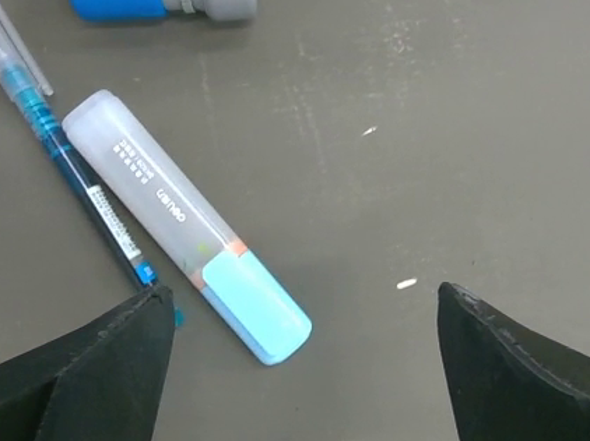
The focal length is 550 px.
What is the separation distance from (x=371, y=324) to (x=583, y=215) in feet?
0.32

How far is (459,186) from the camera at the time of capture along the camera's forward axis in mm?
217

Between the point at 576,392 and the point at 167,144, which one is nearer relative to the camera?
the point at 576,392

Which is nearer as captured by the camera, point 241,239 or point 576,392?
point 576,392

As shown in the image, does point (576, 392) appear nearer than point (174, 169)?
Yes

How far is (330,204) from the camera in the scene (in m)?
0.21

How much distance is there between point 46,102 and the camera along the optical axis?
20.5 cm

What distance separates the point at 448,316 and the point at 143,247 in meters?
0.12

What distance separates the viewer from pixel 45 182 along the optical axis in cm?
20.5

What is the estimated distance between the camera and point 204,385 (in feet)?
0.68

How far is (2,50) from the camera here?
0.20 m

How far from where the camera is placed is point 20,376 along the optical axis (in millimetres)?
86

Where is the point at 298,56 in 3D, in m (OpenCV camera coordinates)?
(0.001, -0.064, 0.213)

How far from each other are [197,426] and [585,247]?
17.0 cm

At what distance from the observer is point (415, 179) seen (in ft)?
0.71

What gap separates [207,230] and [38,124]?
0.240 ft

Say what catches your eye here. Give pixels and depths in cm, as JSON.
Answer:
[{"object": "light-blue marker", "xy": [188, 228], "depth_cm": 19.5}]

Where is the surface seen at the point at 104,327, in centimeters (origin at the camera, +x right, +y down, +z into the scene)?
(-3.9, 2.2, 11.2)
